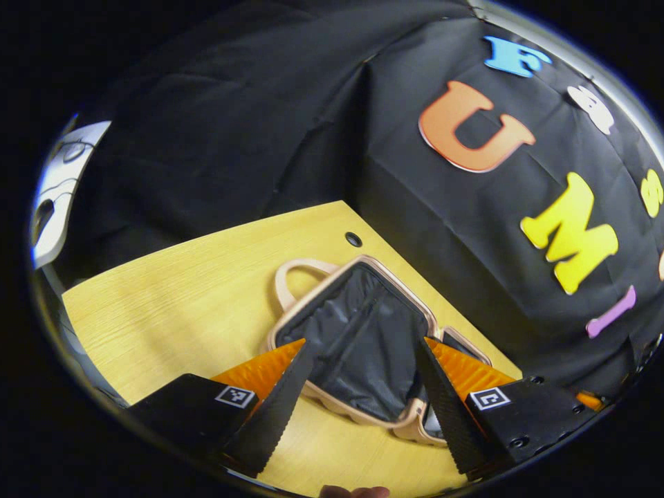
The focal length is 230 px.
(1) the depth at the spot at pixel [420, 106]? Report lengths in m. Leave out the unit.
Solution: 0.451
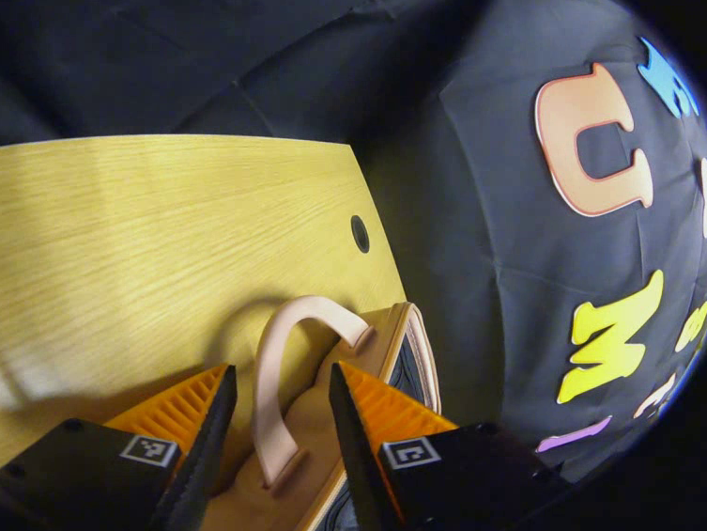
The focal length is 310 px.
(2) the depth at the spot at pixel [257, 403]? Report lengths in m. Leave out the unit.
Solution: 0.121
